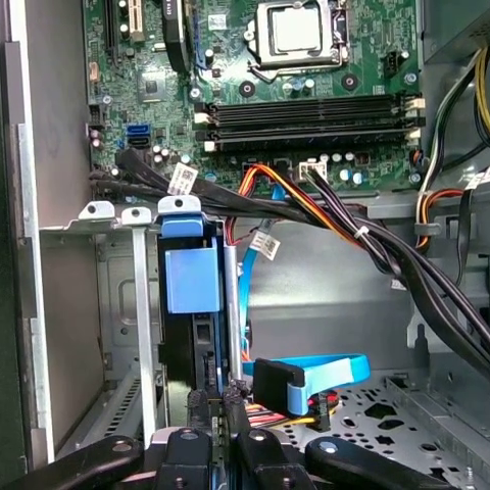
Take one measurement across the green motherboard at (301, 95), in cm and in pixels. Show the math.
Actual span ≈ 23.9 cm
Endpoints: (89, 95), (418, 95)
Apparent span = 418 − 89 = 329 px
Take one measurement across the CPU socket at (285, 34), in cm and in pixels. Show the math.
Actual span ≈ 6.4 cm
Endpoints: (244, 37), (333, 32)
Apparent span = √((333 − 244)² + (37 − 32)²) = 89 px
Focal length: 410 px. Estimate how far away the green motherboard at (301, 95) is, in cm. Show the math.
Depth = focal length × actual span / apparent span = 410 × 23.9 / 329 = 29.8 cm
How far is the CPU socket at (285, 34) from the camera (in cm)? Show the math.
Depth = focal length × actual span / apparent span = 410 × 6.4 / 89 = 29.5 cm
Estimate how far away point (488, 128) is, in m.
0.26
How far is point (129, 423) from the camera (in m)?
0.23
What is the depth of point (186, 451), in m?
0.11
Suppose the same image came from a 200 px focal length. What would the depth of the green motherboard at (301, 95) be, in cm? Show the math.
Depth = focal length × actual span / apparent span = 200 × 23.9 / 329 = 14.5 cm
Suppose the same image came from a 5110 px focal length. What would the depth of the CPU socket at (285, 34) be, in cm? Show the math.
Depth = focal length × actual span / apparent span = 5110 × 6.4 / 89 = 367.5 cm
